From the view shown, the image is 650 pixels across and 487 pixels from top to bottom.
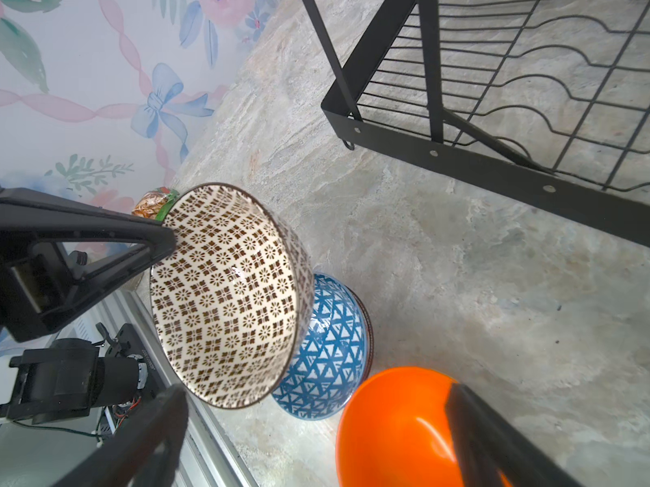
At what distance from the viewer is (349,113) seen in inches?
14.68

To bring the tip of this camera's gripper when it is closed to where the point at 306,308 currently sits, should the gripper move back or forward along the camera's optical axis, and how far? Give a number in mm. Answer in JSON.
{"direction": "forward", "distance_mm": 43}

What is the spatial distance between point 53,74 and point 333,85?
475mm

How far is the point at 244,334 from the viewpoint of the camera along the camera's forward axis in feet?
0.621

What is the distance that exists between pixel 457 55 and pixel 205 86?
52.7 centimetres

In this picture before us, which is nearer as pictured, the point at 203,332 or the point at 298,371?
the point at 203,332

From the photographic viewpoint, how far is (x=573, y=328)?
0.752 feet

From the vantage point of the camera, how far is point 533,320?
0.242 metres

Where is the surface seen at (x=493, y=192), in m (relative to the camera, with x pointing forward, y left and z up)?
(0.287, -0.174, 0.049)

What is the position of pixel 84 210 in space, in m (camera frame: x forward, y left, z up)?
(0.149, 0.134, 0.017)

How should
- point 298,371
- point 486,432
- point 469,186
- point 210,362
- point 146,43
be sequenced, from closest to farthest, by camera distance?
point 486,432 → point 210,362 → point 298,371 → point 469,186 → point 146,43

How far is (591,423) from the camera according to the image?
20.9cm

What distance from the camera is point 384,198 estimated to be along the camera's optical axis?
1.116ft

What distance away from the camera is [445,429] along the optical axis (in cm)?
20.2

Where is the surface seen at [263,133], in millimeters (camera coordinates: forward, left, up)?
(483, 111, 183)

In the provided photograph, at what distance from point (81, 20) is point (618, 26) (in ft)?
2.356

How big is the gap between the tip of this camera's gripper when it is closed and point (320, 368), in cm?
12.4

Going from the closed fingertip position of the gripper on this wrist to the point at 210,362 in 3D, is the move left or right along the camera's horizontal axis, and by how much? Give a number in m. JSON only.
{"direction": "left", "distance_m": 0.071}

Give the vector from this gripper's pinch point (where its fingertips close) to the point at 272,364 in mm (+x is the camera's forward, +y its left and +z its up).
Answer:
(60, 26, -14)

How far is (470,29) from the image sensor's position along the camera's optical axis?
0.350 metres

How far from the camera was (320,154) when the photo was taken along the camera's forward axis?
1.340 ft

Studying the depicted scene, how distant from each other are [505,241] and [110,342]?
1.914 feet

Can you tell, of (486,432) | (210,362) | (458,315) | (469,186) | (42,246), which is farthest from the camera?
(469,186)

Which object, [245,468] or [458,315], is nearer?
[458,315]

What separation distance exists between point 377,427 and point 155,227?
0.209m

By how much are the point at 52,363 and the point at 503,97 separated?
0.596 metres
